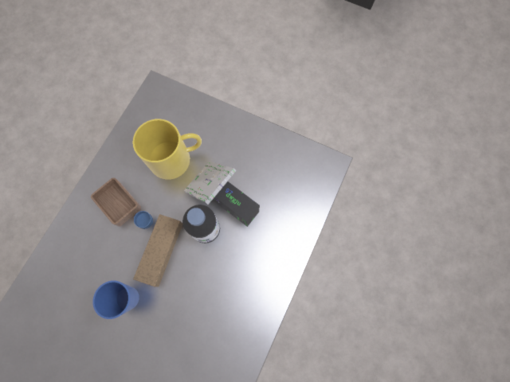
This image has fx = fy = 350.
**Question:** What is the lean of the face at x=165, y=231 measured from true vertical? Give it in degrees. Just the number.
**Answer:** 90

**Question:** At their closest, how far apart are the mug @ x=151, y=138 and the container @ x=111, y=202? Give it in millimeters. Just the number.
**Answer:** 66

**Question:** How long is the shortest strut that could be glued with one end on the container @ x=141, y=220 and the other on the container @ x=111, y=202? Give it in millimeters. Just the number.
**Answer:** 8

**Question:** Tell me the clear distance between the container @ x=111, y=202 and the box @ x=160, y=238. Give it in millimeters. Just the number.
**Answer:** 52

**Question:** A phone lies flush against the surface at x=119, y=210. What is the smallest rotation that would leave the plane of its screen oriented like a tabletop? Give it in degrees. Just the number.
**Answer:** 0

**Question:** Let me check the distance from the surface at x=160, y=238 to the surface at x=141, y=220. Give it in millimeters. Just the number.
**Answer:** 70

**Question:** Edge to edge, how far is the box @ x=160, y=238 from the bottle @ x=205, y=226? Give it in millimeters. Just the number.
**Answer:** 18

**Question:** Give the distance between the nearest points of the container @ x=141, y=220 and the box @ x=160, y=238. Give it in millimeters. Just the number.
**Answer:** 16

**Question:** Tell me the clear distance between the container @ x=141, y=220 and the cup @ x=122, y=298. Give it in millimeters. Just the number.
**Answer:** 115

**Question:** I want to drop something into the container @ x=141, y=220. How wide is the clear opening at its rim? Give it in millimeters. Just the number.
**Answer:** 34

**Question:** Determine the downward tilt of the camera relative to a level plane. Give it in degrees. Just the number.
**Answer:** 74

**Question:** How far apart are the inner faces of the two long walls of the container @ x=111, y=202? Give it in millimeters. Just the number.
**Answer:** 57

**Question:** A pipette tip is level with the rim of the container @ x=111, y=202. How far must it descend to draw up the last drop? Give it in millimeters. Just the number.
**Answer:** 21

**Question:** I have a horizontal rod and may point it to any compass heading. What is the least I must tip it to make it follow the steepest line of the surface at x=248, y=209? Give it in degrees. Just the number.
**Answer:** 1

